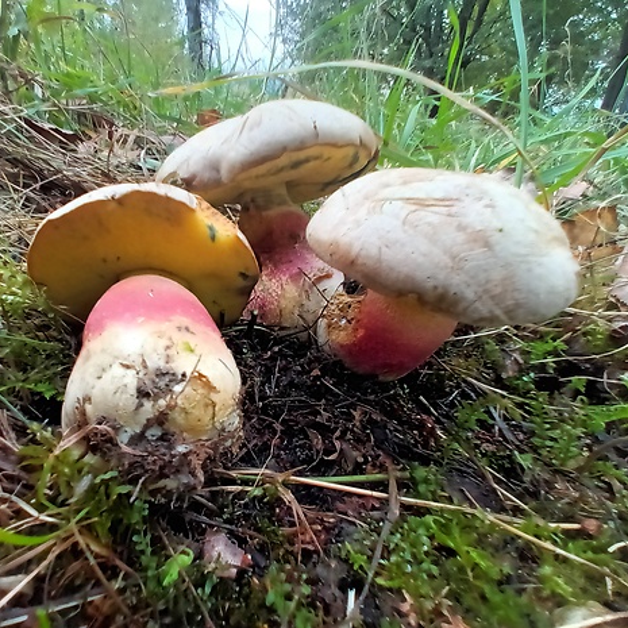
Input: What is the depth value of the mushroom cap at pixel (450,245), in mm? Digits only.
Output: 279
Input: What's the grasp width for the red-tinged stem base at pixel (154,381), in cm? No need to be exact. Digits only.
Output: 7
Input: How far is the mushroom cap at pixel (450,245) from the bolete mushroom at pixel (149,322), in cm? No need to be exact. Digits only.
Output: 13
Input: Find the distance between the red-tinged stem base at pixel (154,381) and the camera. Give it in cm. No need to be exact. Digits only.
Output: 29
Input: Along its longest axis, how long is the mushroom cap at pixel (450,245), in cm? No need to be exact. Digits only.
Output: 10
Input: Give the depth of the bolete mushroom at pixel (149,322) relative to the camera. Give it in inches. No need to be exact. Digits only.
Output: 12
